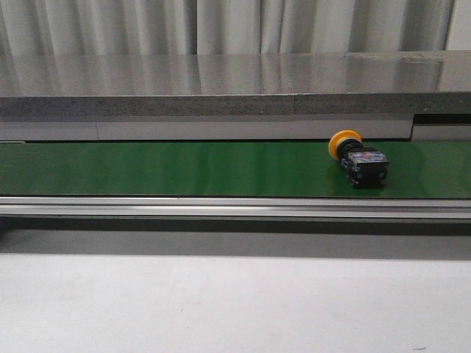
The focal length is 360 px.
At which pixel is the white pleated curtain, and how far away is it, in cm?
(28, 27), 125.8 cm
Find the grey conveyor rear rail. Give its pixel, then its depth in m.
(419, 126), 0.669 m
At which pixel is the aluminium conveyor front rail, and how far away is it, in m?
(120, 207), 0.369 m
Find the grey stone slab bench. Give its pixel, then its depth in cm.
(33, 85), 130.2 cm
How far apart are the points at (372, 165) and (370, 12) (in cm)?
107.7
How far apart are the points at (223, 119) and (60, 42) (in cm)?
88.3
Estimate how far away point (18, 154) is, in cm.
46.2
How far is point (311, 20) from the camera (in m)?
1.234
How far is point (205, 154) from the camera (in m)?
0.458
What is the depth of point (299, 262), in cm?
36.6
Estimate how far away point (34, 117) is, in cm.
68.9
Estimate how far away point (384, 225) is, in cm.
42.3
